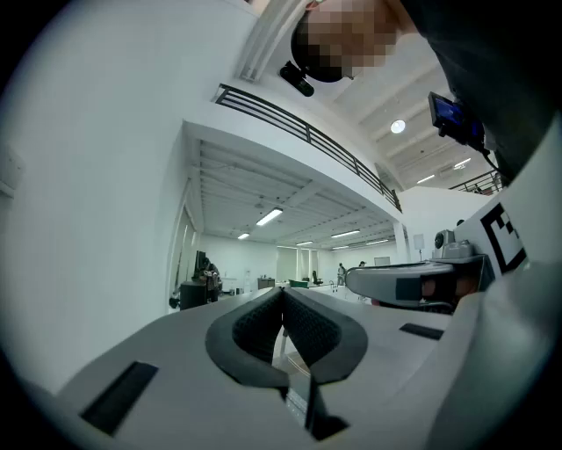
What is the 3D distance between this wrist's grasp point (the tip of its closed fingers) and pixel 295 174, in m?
2.257

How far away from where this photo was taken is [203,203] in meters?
3.266

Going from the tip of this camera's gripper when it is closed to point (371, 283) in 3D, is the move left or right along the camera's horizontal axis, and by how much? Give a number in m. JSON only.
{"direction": "right", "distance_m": 0.076}

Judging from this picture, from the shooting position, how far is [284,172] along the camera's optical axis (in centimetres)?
212.6

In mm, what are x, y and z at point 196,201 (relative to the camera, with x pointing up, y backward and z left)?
(577, -2847, 2007)

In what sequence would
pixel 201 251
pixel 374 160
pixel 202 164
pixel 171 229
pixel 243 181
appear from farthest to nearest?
pixel 201 251
pixel 374 160
pixel 243 181
pixel 202 164
pixel 171 229

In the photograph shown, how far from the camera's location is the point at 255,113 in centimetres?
166.5

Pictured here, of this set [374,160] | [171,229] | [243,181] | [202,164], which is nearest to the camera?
[171,229]

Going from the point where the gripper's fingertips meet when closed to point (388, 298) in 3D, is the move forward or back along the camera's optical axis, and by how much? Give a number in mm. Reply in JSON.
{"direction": "back", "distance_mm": 22}

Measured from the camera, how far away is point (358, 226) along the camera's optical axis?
181.59 inches

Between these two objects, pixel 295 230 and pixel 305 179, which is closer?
pixel 305 179

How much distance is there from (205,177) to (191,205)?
93.6cm

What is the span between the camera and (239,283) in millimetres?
5484

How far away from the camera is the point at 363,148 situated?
3688mm

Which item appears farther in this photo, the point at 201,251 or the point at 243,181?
the point at 201,251

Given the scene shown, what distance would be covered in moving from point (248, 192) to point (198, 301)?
2.252 meters

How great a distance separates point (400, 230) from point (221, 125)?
4.978 m

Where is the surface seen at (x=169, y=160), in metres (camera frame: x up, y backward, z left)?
(0.638, -1.000, 1.076)

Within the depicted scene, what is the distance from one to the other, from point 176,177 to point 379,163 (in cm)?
612.5

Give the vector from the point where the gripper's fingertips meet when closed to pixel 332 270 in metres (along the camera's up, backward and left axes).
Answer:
(-2.204, -6.244, -2.618)

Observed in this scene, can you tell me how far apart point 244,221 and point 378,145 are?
600.7 centimetres

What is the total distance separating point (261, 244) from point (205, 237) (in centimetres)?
260.6

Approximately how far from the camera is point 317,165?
1.697m

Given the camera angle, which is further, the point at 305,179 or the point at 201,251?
the point at 201,251

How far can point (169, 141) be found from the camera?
846 mm

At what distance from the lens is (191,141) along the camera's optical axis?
4.073ft

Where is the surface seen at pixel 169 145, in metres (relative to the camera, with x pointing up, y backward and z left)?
(0.727, -0.889, 0.999)
